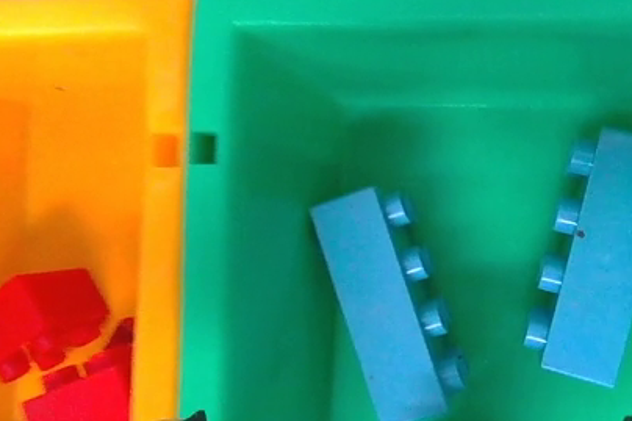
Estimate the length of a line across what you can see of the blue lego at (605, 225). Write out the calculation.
Physical size ≈ 6.3 cm
Endpoints: (565, 375), (630, 133)
Apparent size = sqrt((630 - 565)^2 + (375 - 133)^2) = 251 px
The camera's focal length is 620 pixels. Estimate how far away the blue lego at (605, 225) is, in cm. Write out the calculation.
Distance = focal length * physical size / apparent size = 620 * 6.3 / 251 = 15.6 cm
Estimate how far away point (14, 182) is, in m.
0.219
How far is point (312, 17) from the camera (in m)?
0.123
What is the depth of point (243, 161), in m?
0.131
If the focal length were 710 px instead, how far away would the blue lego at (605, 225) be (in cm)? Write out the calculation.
Distance = focal length * physical size / apparent size = 710 * 6.3 / 251 = 17.8 cm
